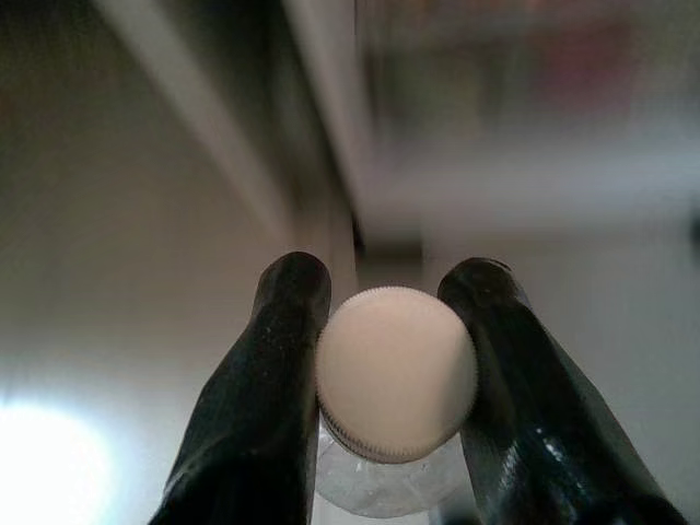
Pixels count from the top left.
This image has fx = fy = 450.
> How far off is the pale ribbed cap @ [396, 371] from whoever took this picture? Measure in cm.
7.2
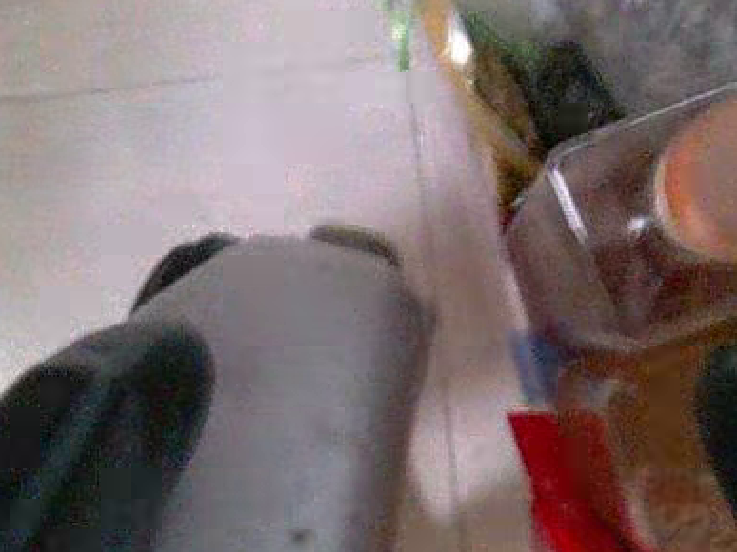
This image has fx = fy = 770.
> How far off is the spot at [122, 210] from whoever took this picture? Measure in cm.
56.8
